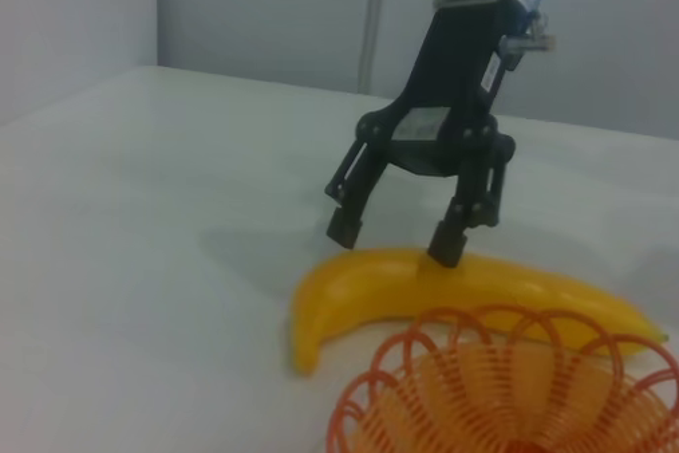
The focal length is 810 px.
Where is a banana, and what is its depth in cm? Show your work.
Position in the image: (446, 286)
Edges: (289, 317), (599, 288)
Size in the image = √((599 - 289)² + (317 - 288)²) = 311 px
Physical size ≈ 16.1 cm
Depth = focal length · physical size / size in the image = 810 · 16.1 / 311 = 41.9 cm
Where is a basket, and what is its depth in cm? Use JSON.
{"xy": [513, 433], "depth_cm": 32.6}
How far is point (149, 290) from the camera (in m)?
0.44
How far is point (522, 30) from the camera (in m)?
0.43
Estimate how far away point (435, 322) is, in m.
0.42
